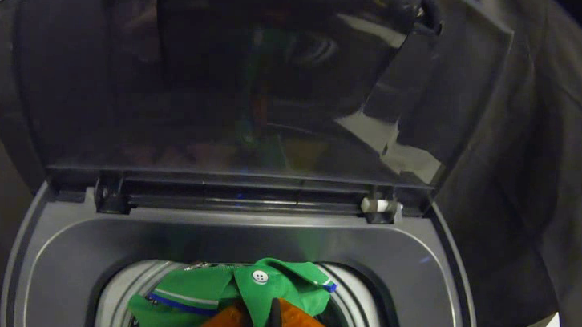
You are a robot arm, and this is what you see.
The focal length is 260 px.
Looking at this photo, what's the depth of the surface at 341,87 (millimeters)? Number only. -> 217
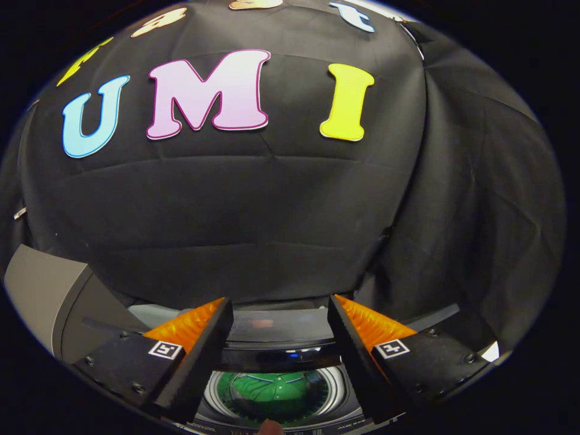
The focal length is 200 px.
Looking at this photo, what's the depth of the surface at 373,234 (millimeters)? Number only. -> 626
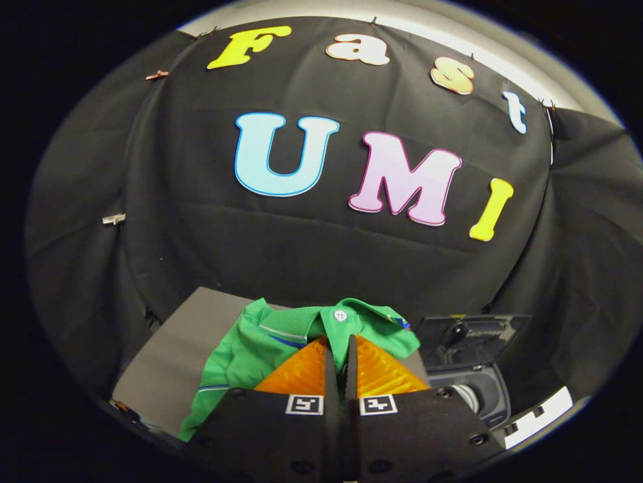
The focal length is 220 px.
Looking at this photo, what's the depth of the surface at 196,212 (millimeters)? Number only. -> 668
